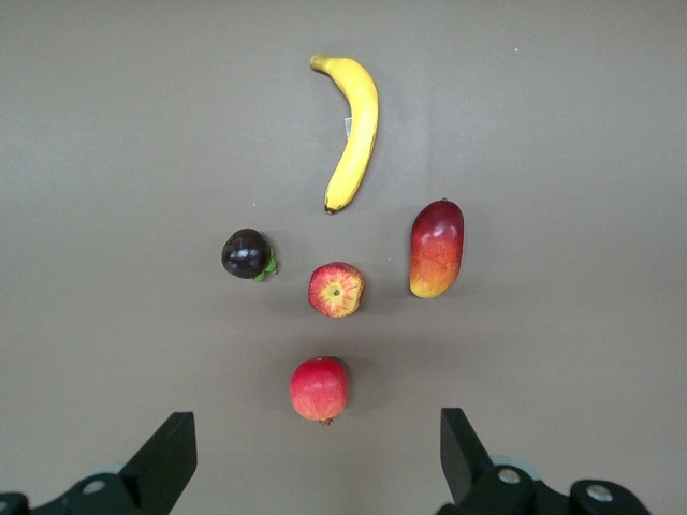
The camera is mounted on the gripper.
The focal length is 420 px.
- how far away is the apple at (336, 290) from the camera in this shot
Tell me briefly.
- Roughly 19.5 inches from the viewpoint.
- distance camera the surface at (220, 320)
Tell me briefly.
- Somewhere near 22.6 inches.
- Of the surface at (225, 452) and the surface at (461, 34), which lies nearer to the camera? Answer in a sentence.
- It's the surface at (461, 34).
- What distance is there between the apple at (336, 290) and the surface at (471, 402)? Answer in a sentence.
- My estimate is 10.0 inches.
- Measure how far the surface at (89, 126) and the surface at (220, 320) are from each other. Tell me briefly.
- Close to 12.2 inches.
